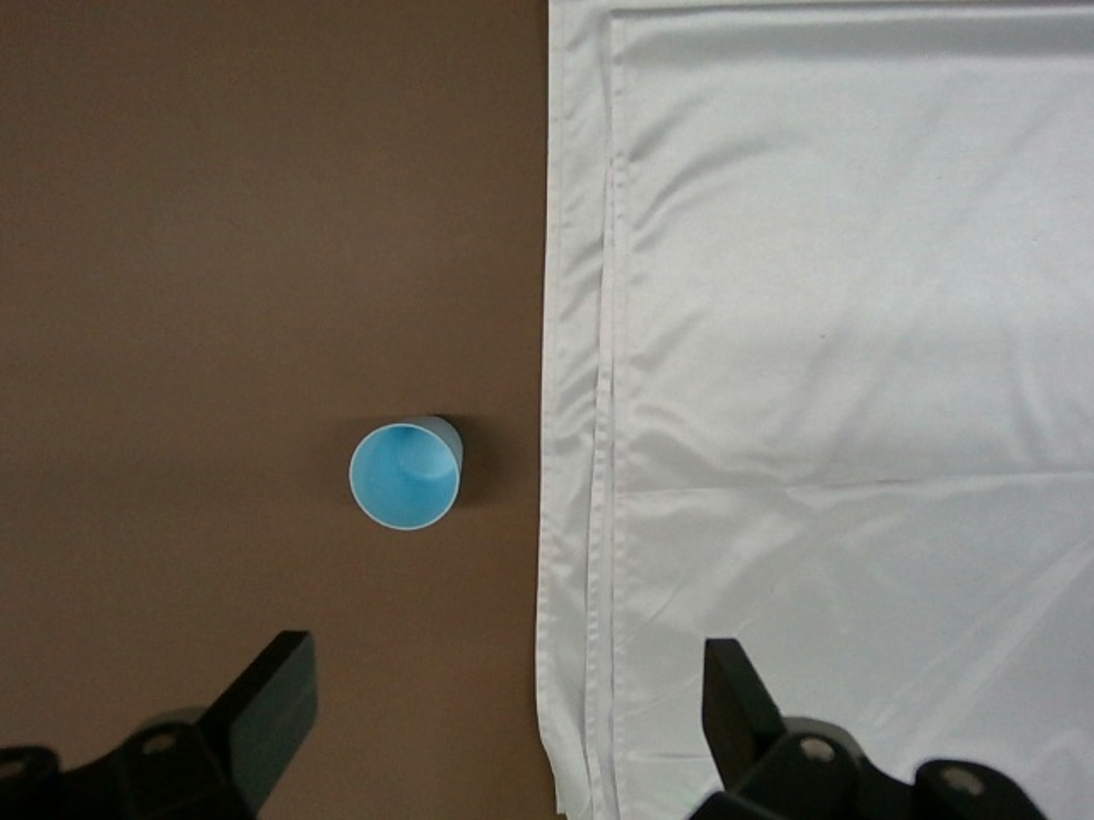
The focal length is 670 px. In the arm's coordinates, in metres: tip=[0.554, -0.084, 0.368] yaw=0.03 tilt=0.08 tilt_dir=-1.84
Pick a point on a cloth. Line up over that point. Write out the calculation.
Cloth: pixel (821, 342)
Spot straight below the gripper: (550, 417)
Error right in the picture ≈ 0.212 m
Error up in the picture ≈ 0.056 m
Picture right, in the arm's axes = (cos(yaw), sin(yaw)) = (cos(0.03), sin(0.03)) = (1.000, 0.030)
Picture up, in the arm's axes = (-sin(yaw), cos(yaw)) = (-0.030, 1.000)
Move = error right · picture right + error up · picture up = 0.212 · (1.000, 0.030) + 0.056 · (-0.030, 1.000) = (0.210, 0.062) m
New position = tip + move = (0.554, -0.084) + (0.210, 0.062) = (0.764, -0.022) m
Distance to move = √(0.210² + 0.062²) = 0.219 m
Lined up to begin with (within 0.02 m)? 0.219 ≥ 0.02, so no
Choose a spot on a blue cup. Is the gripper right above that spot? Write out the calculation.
Blue cup: pixel (405, 475)
Spot straight below the gripper: (550, 417)
Error right in the picture ≈ -0.119 m
Error up in the picture ≈ -0.044 m
Picture right, in the arm's axes = (cos(yaw), sin(yaw)) = (cos(0.03), sin(0.03)) = (1.000, 0.030)
Picture up, in the arm's axes = (-sin(yaw), cos(yaw)) = (-0.030, 1.000)
Move = error right · picture right + error up · picture up = -0.119 · (1.000, 0.030) + (-0.044) · (-0.030, 1.000) = (-0.118, -0.048) m
New position = tip + move = (0.554, -0.084) + (-0.118, -0.048) = (0.436, -0.132) m
Distance to move = √((-0.118)² + (-0.048)²) = 0.127 m
Lined up (within 0.02 m)? 0.127 ≥ 0.02, so no
